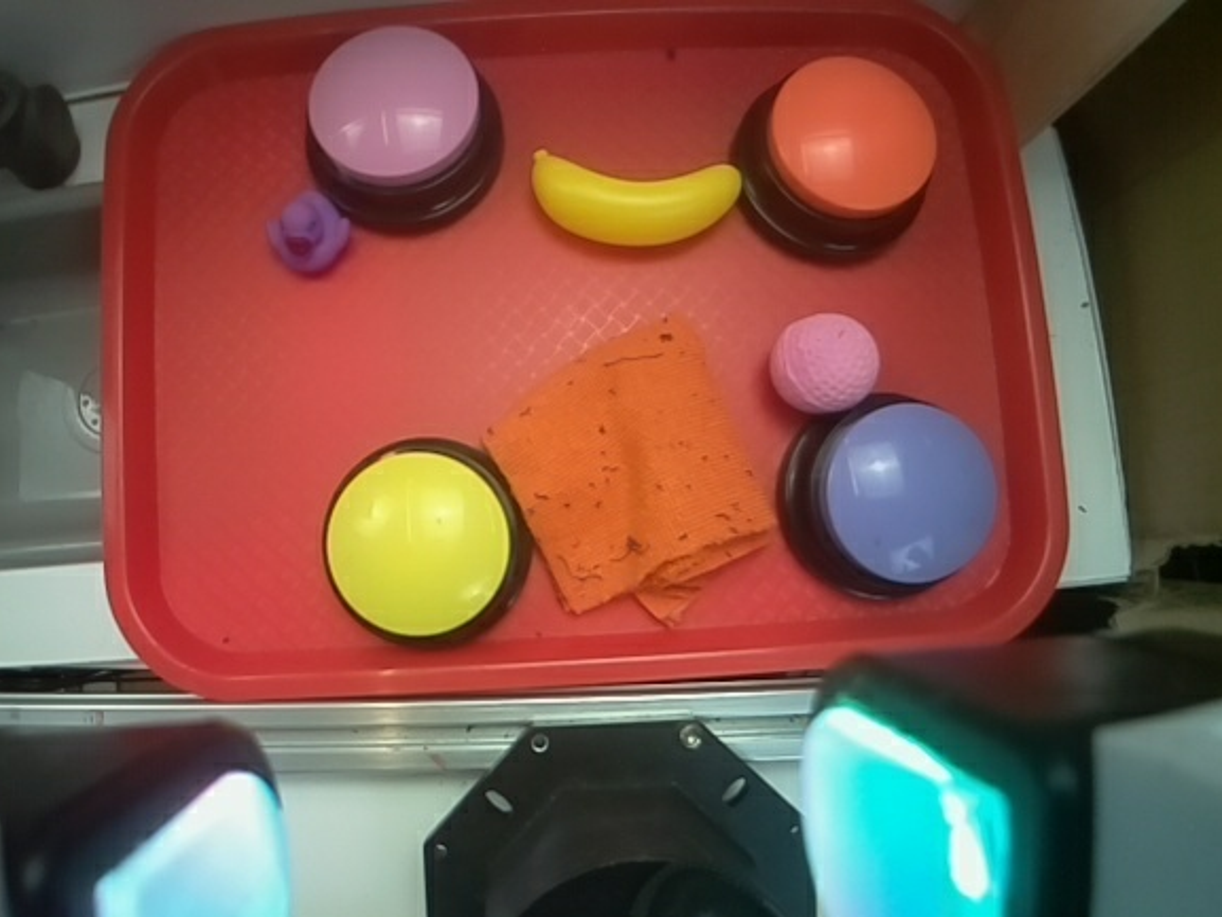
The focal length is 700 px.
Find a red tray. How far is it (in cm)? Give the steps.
Pixel: (164, 634)
Edges: (105, 364), (1042, 320)
Apparent size = √((1042 - 105)² + (364 - 320)²) = 938 px
Real size ≈ 40.8 cm
Depth = focal length · real size / apparent size = 700 · 40.8 / 938 = 30.4 cm
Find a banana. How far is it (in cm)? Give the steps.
Pixel: (636, 198)
Edges: (534, 195), (731, 209)
Apparent size = √((731 - 534)² + (209 - 195)²) = 197 px
Real size ≈ 8.4 cm
Depth = focal length · real size / apparent size = 700 · 8.4 / 197 = 29.8 cm
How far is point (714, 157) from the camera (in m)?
0.31
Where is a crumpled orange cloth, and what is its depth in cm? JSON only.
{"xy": [632, 469], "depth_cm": 28.3}
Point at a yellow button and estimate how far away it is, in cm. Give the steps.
Pixel: (418, 543)
Edges: (325, 544), (511, 544)
Apparent size = 511 - 325 = 186 px
Real size ≈ 7.1 cm
Depth = focal length · real size / apparent size = 700 · 7.1 / 186 = 26.7 cm
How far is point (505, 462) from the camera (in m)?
0.29
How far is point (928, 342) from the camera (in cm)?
30.6
